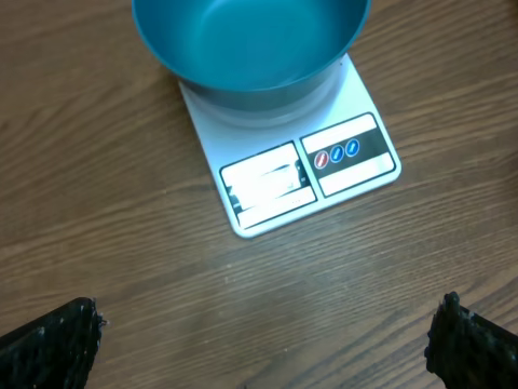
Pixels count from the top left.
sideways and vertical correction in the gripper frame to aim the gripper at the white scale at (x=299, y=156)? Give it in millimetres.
24 mm to the right and 29 mm down
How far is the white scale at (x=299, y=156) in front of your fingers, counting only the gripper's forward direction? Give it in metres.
0.211 m
